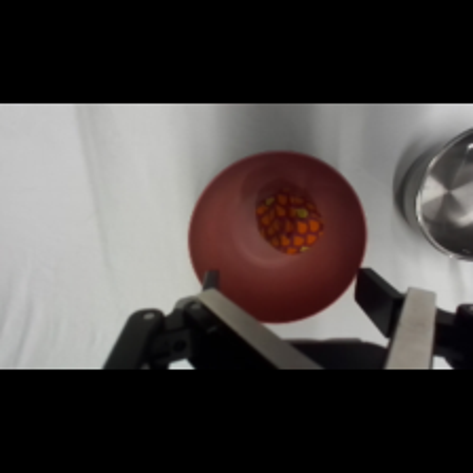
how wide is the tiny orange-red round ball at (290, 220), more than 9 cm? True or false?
false
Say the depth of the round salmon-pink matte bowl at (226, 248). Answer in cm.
30.5 cm
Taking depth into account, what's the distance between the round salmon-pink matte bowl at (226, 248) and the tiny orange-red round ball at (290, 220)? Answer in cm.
8.1 cm
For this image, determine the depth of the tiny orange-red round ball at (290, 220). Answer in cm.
29.5 cm
